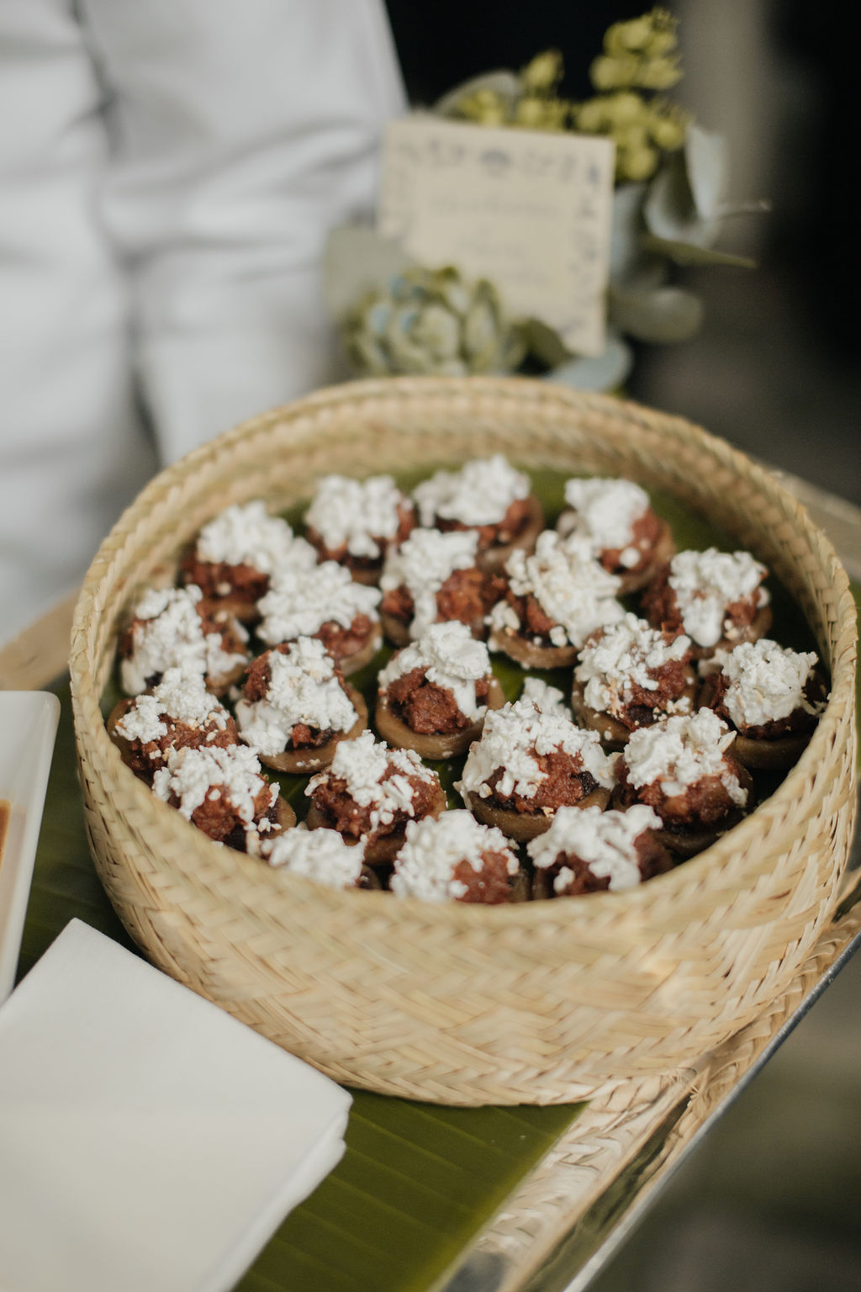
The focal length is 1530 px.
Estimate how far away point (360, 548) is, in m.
0.550
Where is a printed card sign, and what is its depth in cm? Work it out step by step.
Location: (506, 216)
Opposite edges: (385, 139), (604, 278)
Size in pixels = sqrt((604 - 385)**2 + (278 - 139)**2) = 259 px
Actual size ~ 10.6 cm
Distance from the camera = focal length * actual size / size in pixels = 1530 * 10.6 / 259 = 62.6 cm
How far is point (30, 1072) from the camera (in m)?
0.428
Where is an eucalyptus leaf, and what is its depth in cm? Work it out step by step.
Location: (696, 253)
Opposite edges: (644, 245), (755, 264)
Size in pixels = sqrt((755 - 644)**2 + (264 - 245)**2) = 113 px
Actual size ~ 4.5 cm
Distance from the camera = focal length * actual size / size in pixels = 1530 * 4.5 / 113 = 60.9 cm
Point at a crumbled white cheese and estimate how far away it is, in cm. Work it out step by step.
Location: (525, 749)
Opposite edges: (466, 759), (599, 744)
Size in pixels = sqrt((599 - 466)**2 + (759 - 744)**2) = 134 px
Actual size ~ 4.2 cm
Distance from the camera = focal length * actual size / size in pixels = 1530 * 4.2 / 134 = 48.0 cm
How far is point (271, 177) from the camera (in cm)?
64.2
